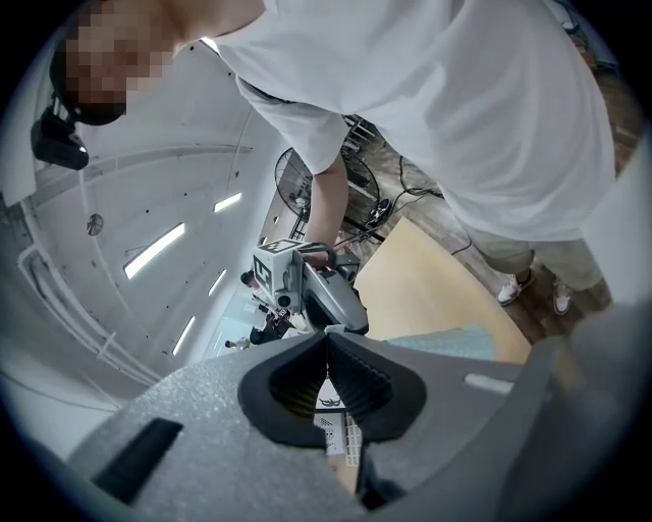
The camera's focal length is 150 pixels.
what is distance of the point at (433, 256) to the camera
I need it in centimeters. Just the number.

42.6

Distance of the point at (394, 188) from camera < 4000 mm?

yes

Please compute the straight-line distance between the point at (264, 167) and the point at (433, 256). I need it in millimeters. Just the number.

5792

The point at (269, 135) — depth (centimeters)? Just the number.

417.2

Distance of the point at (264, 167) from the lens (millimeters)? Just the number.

4652

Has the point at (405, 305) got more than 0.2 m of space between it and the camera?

yes

